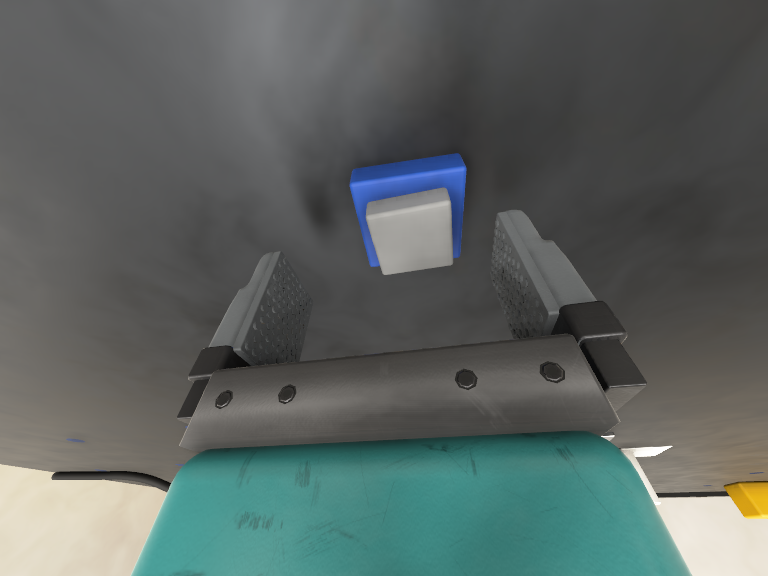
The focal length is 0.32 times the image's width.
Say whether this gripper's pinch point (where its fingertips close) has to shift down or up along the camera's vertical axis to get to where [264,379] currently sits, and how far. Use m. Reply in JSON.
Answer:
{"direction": "down", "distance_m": 0.036}

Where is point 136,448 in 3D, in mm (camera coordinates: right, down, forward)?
(-552, 358, 602)

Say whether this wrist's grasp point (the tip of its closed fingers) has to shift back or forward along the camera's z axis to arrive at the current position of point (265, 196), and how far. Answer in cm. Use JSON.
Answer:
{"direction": "forward", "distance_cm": 2.3}

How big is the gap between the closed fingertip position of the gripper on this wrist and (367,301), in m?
0.10

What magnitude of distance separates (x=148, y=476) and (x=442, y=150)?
117.7cm

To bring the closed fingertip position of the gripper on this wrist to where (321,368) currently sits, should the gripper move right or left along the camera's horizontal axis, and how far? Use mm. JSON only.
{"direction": "left", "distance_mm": 19}

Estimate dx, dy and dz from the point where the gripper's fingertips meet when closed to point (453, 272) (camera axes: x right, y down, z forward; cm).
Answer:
(4.8, 0.0, 6.6)

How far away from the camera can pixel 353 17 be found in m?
0.10

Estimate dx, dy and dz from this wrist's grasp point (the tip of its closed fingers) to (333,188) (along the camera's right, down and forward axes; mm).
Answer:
(-31, -44, 19)

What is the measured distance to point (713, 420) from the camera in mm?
436

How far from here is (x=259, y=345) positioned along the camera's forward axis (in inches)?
3.91

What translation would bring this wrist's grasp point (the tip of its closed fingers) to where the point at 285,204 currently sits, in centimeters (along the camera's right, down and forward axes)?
(-6.1, -3.7, 2.7)

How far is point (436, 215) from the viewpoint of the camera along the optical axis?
12.5 cm

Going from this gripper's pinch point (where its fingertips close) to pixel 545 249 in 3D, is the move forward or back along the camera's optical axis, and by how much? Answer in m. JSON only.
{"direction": "back", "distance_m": 0.041}

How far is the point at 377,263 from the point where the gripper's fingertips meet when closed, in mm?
37

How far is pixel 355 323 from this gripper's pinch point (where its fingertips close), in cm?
12.6

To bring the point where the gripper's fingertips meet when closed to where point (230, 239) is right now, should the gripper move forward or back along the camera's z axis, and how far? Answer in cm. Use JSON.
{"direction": "forward", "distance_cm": 4.6}

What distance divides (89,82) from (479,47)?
0.17 metres

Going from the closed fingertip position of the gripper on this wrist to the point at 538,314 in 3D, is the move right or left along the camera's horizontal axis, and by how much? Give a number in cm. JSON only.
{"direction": "right", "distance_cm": 4.3}

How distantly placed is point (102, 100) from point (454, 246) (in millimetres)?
181
